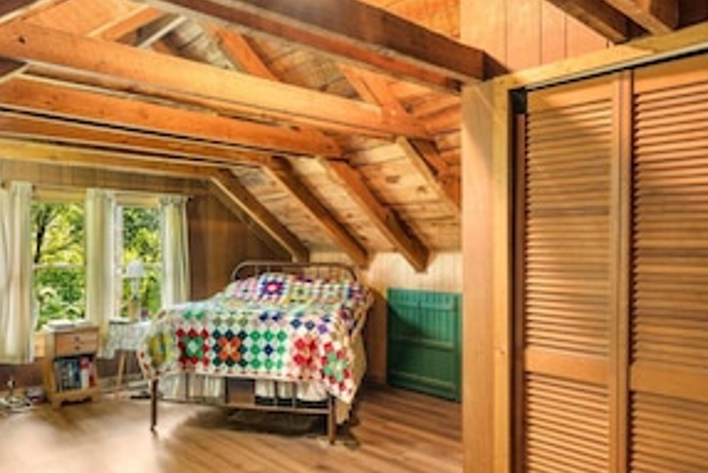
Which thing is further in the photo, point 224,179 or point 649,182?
point 224,179

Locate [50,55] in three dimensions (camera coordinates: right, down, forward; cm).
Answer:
(-125, -73, 206)

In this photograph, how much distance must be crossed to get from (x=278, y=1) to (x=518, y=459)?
207cm

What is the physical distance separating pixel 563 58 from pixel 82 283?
455 cm

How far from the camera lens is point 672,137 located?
7.01 feet

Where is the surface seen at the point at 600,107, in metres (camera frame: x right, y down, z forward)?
(0.89, -0.48, 2.29)

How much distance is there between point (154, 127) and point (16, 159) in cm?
215

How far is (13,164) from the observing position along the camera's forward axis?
4.53 meters

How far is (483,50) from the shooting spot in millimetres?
2576

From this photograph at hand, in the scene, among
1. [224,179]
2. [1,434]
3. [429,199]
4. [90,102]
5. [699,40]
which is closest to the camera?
[699,40]

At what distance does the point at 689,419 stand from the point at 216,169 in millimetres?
4484

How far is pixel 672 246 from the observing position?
2.13 metres

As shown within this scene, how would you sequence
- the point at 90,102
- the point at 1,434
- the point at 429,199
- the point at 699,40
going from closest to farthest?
the point at 699,40 < the point at 90,102 < the point at 1,434 < the point at 429,199

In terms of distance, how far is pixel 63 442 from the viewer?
11.6ft

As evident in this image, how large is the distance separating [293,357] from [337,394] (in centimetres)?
40

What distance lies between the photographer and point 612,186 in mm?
2240

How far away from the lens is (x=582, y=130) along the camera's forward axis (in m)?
2.33

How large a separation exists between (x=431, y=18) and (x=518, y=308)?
67.7 inches

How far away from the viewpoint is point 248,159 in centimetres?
487

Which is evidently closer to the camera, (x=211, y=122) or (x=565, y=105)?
(x=565, y=105)

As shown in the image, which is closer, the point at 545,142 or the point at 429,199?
the point at 545,142

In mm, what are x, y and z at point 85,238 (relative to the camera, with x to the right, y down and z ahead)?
(-2714, 27, 5022)

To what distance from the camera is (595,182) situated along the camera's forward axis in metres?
2.30
